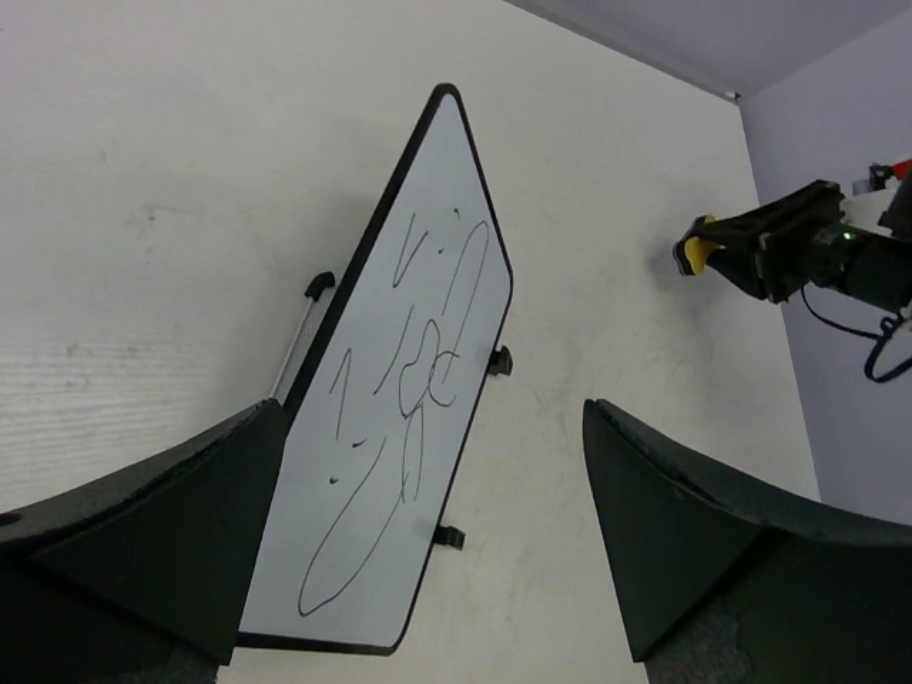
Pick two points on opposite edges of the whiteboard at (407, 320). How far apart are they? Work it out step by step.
True size ≈ 29.7 cm
Edges: (304, 647), (468, 130)
Apparent size = √((468 − 304)² + (647 − 130)²) = 542 px
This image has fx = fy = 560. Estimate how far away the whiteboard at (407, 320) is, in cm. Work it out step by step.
Depth = focal length × true size / apparent size = 560 × 29.7 / 542 = 30.7 cm
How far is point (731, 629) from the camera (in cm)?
7.0
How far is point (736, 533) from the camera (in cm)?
6.8
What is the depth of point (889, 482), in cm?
74.2
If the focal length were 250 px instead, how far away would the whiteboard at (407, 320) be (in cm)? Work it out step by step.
Depth = focal length × true size / apparent size = 250 × 29.7 / 542 = 13.7 cm
